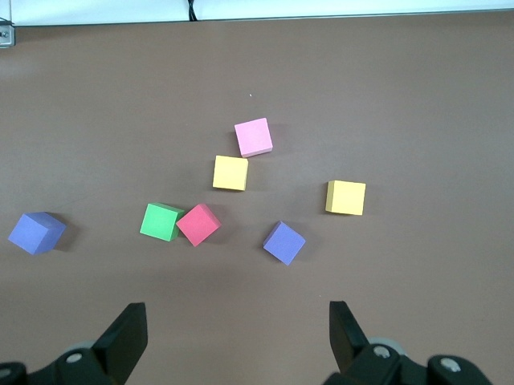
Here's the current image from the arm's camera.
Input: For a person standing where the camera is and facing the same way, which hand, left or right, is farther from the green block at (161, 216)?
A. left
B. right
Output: B. right
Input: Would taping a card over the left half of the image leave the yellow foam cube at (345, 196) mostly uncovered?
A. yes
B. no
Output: A. yes
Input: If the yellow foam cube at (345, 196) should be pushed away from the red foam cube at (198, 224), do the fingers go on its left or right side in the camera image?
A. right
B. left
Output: B. left
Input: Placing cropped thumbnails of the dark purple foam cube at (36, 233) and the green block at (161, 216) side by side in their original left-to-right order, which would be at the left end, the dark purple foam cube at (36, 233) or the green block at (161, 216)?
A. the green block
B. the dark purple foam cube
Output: B. the dark purple foam cube
